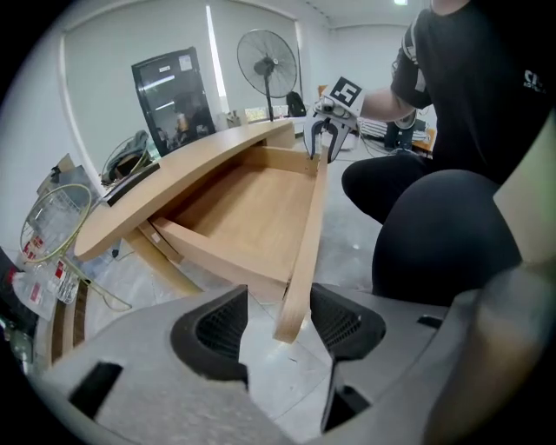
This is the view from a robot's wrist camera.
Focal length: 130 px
Between the surface at column 300, row 122 and the surface at column 292, row 112, the distance is one foot.
The surface at column 375, row 143 has a depth from the camera of six feet.
Taking depth into account, the surface at column 234, row 120 and the surface at column 383, row 129 are nine feet apart.
As for the surface at column 292, row 112 and the surface at column 341, row 109, the farther away is the surface at column 292, row 112.
Judging by eye, the surface at column 234, row 120 is five feet from the camera.
The distance from the camera to the surface at column 383, row 129 exceeds that to the surface at column 166, row 295 by four feet.
Straight-line distance, the surface at column 375, row 143 to the surface at column 341, row 109: eight feet.
